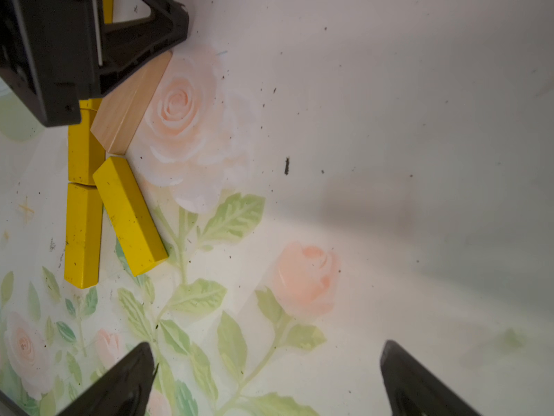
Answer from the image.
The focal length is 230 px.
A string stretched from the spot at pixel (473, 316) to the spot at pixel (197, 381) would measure twenty centimetres.
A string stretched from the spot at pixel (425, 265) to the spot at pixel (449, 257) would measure one centimetre.
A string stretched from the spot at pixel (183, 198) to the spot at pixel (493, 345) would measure twenty-one centimetres.
